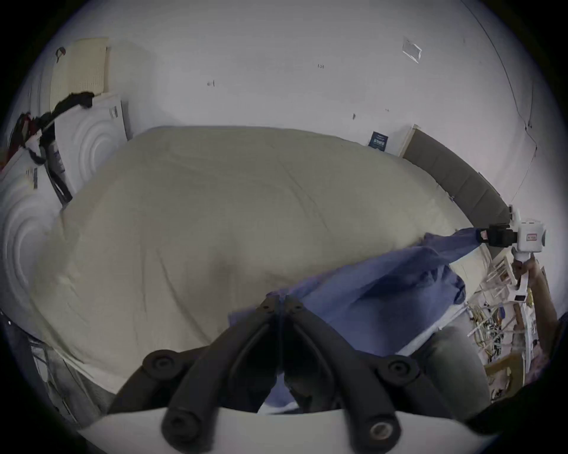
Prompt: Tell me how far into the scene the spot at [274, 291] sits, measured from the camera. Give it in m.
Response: 0.249m

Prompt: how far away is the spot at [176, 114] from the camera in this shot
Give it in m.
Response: 0.770m

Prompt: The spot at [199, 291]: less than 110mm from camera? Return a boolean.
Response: false

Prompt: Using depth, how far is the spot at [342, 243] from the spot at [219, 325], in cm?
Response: 28.4cm

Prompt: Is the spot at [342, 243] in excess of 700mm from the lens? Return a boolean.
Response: false

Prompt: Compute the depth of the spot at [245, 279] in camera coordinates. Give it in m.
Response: 0.258m

